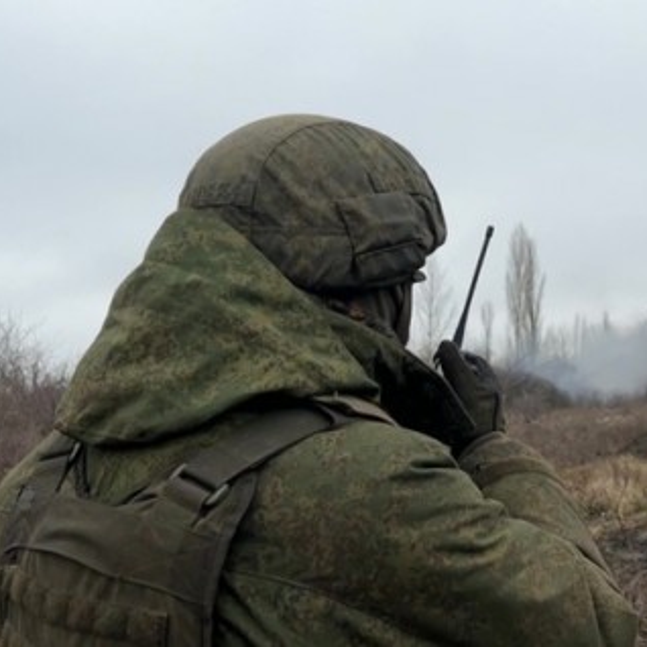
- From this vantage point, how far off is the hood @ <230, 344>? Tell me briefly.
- Somewhere near 157cm.
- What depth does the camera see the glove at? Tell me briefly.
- Its depth is about 185cm.
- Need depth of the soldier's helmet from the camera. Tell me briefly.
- 169cm or so.
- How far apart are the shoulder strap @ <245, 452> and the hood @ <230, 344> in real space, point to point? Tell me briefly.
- Close to 11cm.
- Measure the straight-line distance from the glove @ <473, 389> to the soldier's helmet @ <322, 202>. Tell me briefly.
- I'd say 30cm.
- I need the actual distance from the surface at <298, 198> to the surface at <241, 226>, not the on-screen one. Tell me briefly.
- approx 7cm
